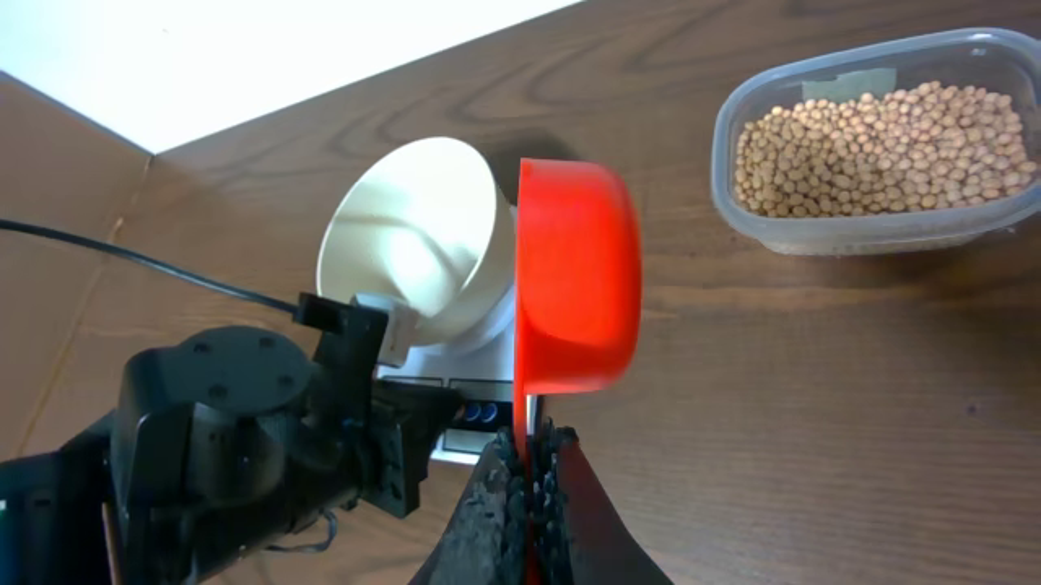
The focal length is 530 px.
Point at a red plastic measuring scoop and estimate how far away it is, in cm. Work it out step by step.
Location: (579, 285)
Edges: (517, 307), (639, 309)
Size in the image = sqrt((639 - 517)^2 + (309 - 307)^2) = 122 px
Actual size: about 2.2 cm
Distance from the camera = focal length * actual size / size in the image = 530 * 2.2 / 122 = 9.6 cm
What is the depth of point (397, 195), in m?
0.453
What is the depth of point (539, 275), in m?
0.091
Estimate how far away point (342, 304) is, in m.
0.323
